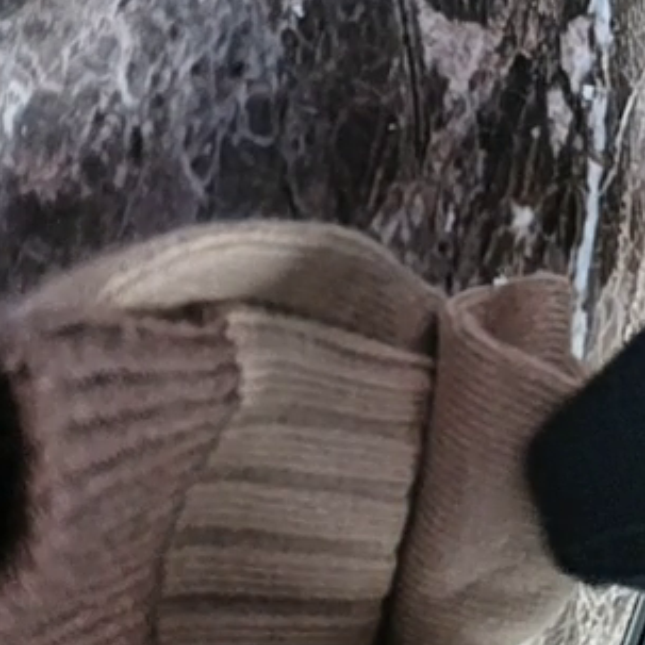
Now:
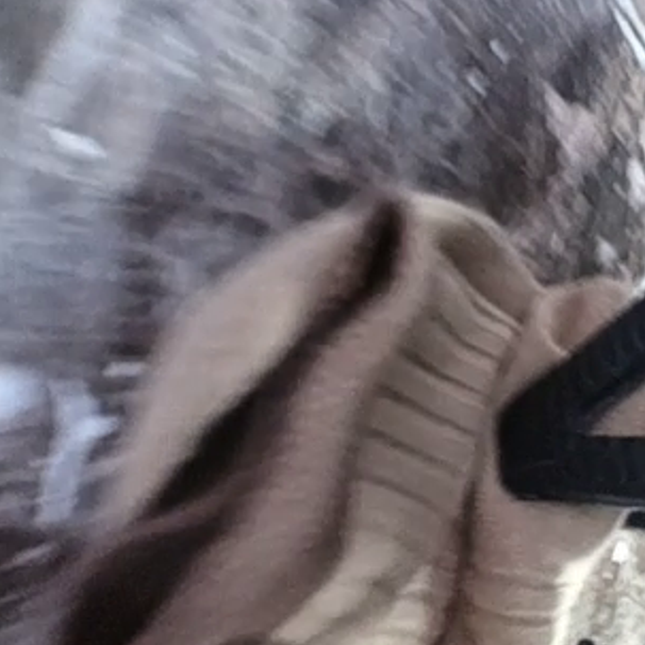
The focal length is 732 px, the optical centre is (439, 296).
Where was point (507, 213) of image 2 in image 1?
[369, 196]
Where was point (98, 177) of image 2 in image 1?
out of view
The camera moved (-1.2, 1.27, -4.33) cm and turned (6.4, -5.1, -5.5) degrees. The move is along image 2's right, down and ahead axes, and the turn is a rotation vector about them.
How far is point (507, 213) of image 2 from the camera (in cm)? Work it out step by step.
In image 1: (369, 196)
Lens distortion: small
Corrected for the turn = (369, 196) rotated by (-6.4, 5.1, 5.5) degrees = (441, 275)
Disparity in x = 441 − 507 = -66 px
Pixels from centre = 441 − 439 = 2 px
Depth = (focal length × move right − pixels from centre × move ahead) ÷ disparity = (732 × (-1.2) − 2 × (-4.33)) ÷ (-66) = (-878.4 − (-8.66)) ÷ (-66) = -869.74 ÷ (-66) = 13.2 cm
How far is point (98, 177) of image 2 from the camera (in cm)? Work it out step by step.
In image 1: out of view, so can't triangulate
Estimated depth ≈ 8.1 cm
